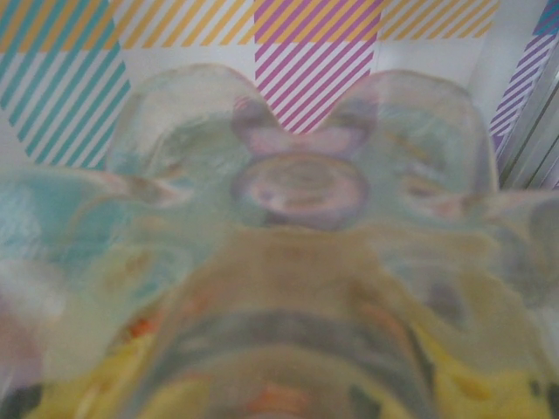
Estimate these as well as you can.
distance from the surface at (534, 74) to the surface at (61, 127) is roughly 38 cm
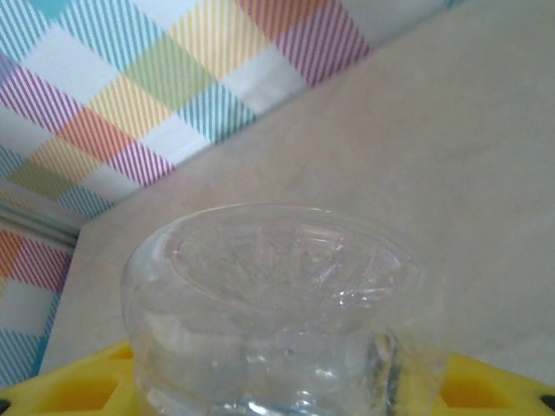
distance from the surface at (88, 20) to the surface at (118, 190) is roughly 33 cm
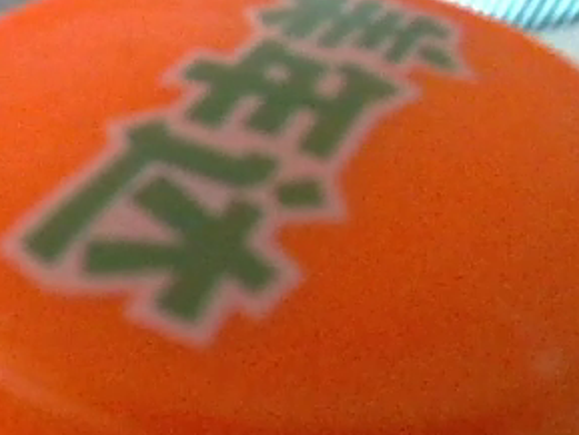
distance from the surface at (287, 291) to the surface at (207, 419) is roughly 1 cm
